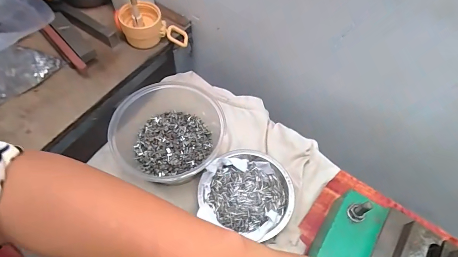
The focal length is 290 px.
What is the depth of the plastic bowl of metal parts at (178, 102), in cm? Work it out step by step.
Opposite edges: (107, 129), (225, 128)
Actual size ≈ 16.0 cm
Size in pixels = √((225 - 107)² + (129 - 128)²) = 118 px
Distance from the camera = focal length · actual size / size in pixels = 290 · 16.0 / 118 = 39.3 cm
